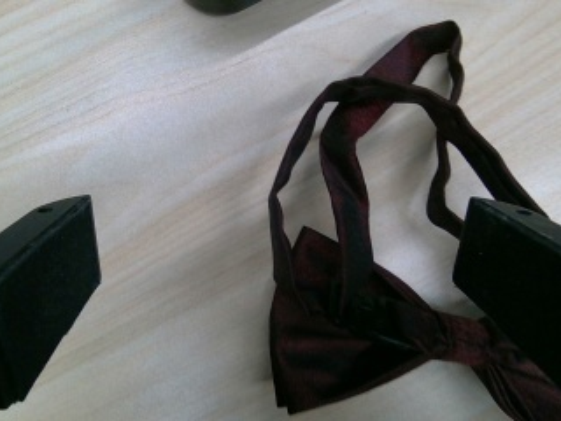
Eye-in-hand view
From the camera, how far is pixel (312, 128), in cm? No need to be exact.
Roughly 14 centimeters
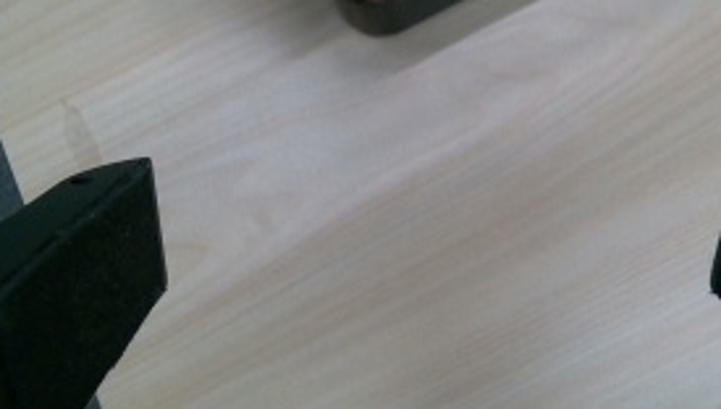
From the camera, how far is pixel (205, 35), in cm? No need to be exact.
Roughly 23 centimeters
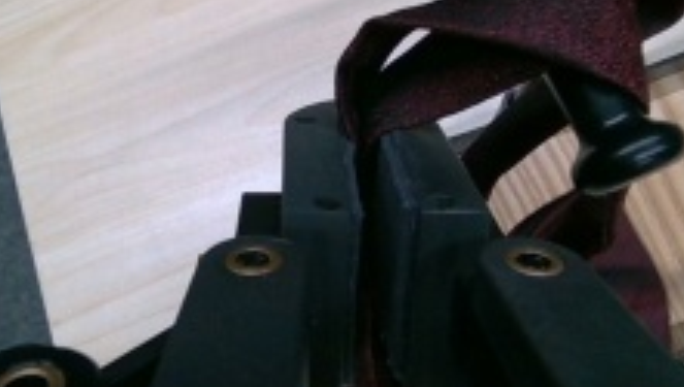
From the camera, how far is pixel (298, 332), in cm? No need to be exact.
Roughly 7 centimeters
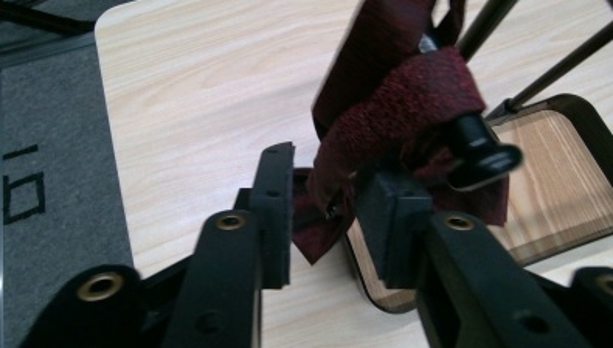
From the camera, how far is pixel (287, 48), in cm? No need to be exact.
Roughly 30 centimeters
